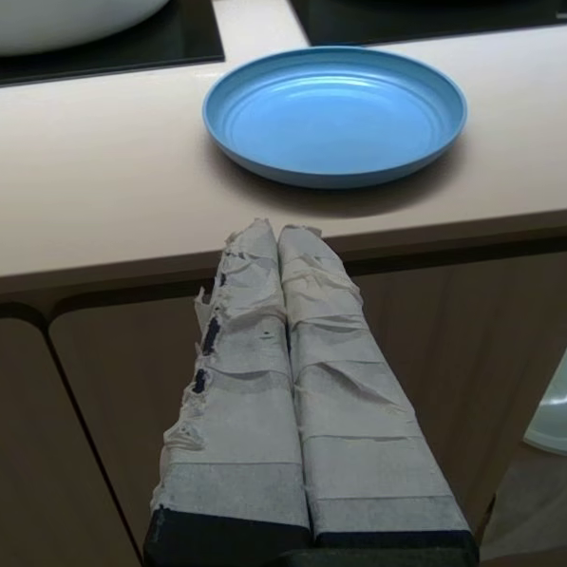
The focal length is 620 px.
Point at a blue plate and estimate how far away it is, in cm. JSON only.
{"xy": [331, 117], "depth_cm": 49.5}
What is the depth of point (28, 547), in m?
0.634
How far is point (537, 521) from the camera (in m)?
0.755
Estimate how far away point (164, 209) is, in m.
0.433
